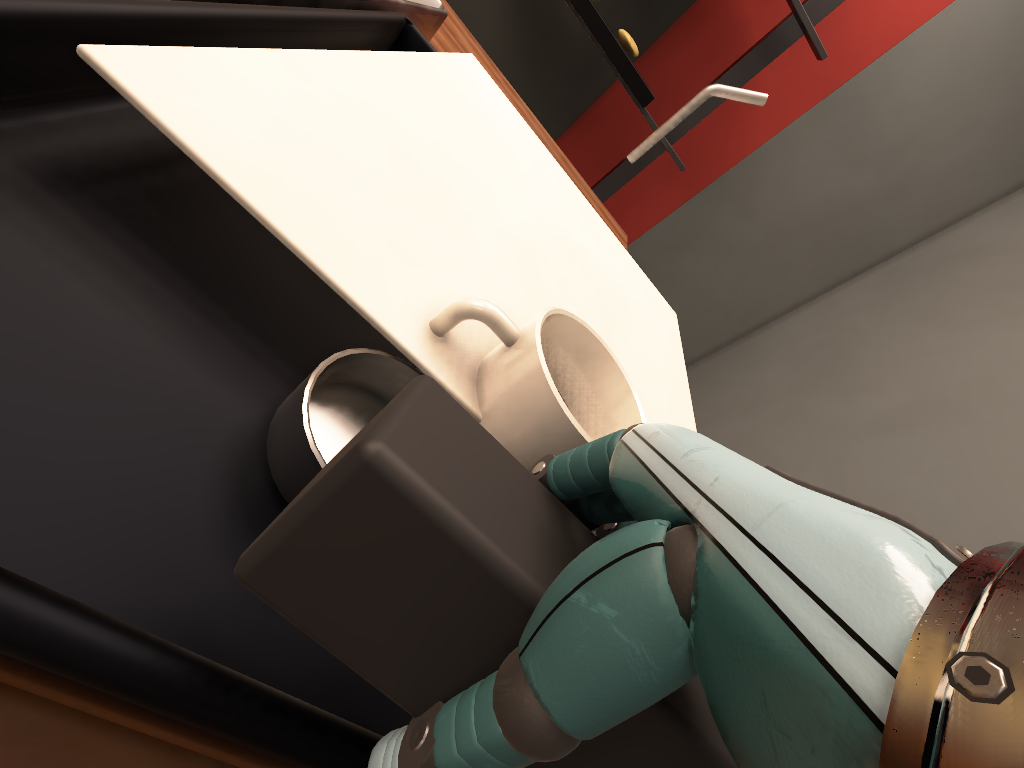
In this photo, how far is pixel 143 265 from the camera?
18.8 centimetres

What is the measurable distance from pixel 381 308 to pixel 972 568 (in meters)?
0.207

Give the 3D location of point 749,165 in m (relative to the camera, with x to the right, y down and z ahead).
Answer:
(0.894, -0.823, 1.689)

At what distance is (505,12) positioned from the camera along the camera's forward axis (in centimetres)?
157.6

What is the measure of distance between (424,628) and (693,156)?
199.1 cm

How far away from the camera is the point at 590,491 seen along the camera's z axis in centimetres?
13.4

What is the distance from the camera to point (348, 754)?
121 mm

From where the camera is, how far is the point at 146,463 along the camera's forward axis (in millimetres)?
156

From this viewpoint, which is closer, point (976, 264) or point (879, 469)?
point (879, 469)

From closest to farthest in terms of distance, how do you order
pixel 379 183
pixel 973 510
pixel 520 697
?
pixel 520 697
pixel 379 183
pixel 973 510

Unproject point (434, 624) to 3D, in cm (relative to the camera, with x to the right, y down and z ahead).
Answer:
(-1.6, 5.0, 9.2)

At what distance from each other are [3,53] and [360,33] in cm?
29.5

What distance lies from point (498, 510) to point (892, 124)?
84.31 inches

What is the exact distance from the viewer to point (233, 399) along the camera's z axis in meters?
0.189

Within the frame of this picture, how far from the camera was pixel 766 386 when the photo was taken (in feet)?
5.757

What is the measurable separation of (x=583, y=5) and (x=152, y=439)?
131.5 centimetres

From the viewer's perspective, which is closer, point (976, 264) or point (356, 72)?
point (356, 72)

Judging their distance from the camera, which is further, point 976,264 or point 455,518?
point 976,264

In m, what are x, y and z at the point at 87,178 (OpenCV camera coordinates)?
(-0.179, -0.086, 0.189)

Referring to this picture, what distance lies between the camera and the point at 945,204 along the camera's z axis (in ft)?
5.351

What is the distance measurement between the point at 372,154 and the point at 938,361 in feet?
5.631

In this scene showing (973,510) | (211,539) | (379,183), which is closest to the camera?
(211,539)

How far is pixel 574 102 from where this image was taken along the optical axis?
1.687 metres
